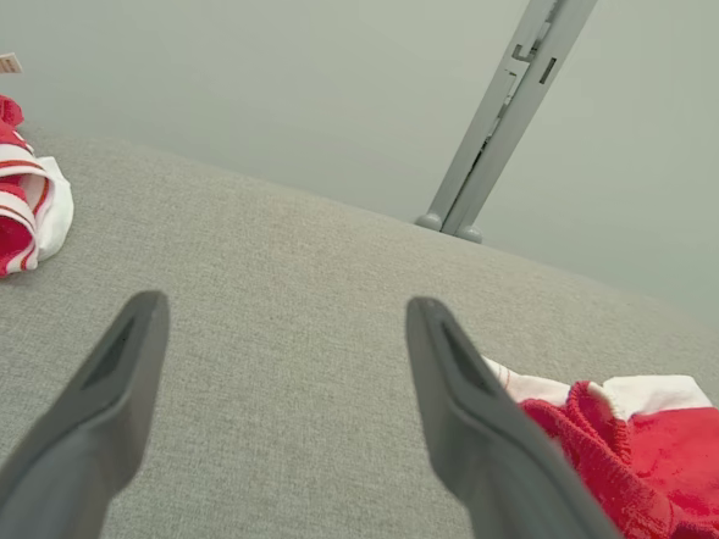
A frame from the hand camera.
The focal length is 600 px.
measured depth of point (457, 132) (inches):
34.4
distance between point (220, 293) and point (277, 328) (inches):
1.7
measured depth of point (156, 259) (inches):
14.0
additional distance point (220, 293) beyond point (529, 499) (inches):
11.0
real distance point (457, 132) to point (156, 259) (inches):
24.0
